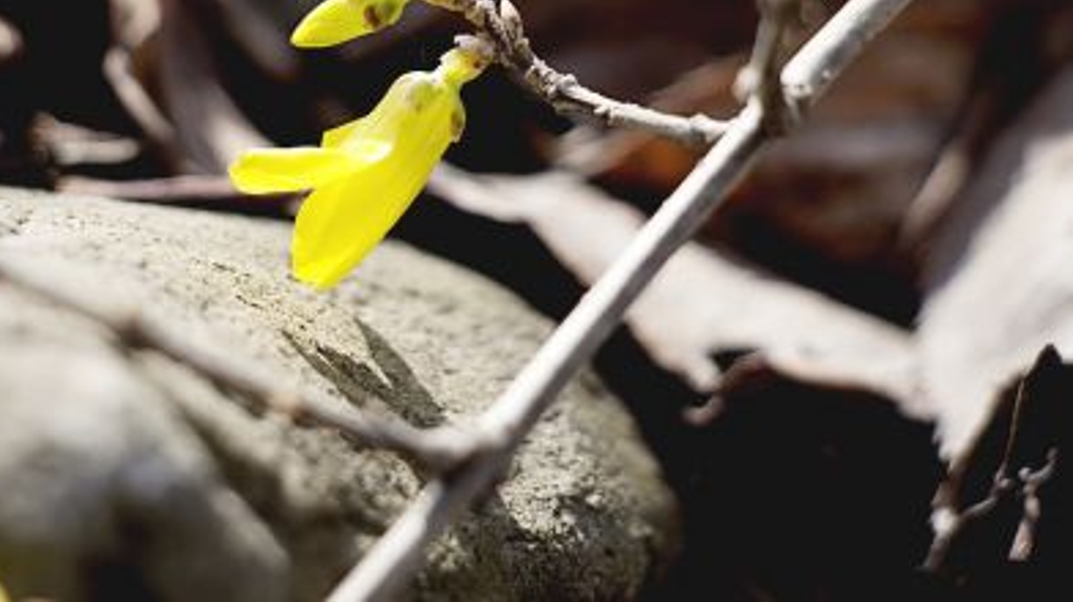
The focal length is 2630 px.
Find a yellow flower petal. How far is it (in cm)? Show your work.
Pixel: (299, 168)
Edge pixels: (231, 176), (387, 151)
Span in pixels = √((387 − 231)² + (176 − 151)²) = 158 px
Real span ≈ 1.4 cm
Depth = focal length × real span ÷ span in pixels = 2630 × 1.4 ÷ 158 = 23.3 cm
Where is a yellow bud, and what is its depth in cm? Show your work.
Pixel: (365, 168)
Edge pixels: (294, 233), (485, 58)
Span in pixels = √((485 − 294)² + (233 − 58)²) = 259 px
Real span ≈ 2.3 cm
Depth = focal length × real span ÷ span in pixels = 2630 × 2.3 ÷ 259 = 23.4 cm
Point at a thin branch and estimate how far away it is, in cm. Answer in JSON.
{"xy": [195, 354], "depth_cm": 19.0}
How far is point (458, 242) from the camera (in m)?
0.28
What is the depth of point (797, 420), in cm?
26.8
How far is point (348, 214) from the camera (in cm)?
23.5
